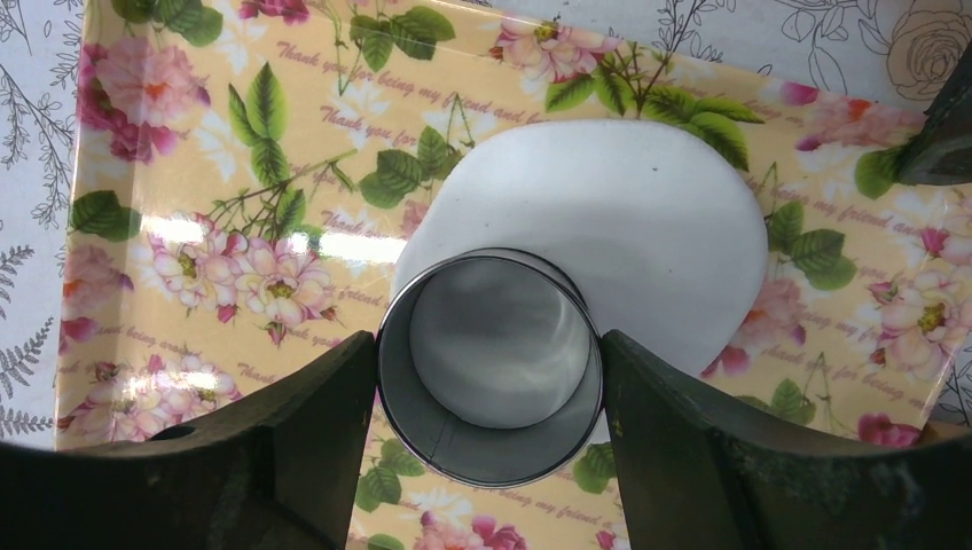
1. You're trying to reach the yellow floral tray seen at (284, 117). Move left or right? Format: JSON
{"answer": "left"}
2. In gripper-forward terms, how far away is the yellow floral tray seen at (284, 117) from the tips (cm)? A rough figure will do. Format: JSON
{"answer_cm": 7}
